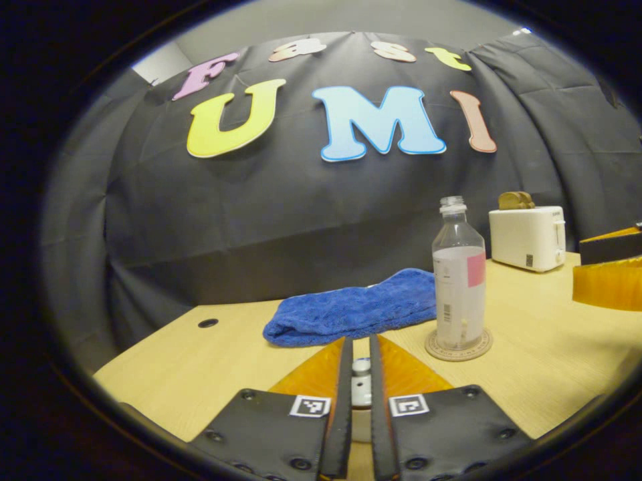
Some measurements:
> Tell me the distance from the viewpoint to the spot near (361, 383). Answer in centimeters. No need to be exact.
8
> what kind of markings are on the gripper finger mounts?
Each one has a black and white square fiducial tag on it.
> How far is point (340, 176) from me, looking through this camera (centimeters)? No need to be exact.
54
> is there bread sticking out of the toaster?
Yes, there's bread poking out of the top of the white toaster.
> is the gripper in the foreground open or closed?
It's nearly closed, with just a narrow gap between the fingers.
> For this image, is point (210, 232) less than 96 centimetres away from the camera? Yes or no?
Yes.
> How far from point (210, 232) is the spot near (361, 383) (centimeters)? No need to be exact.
59
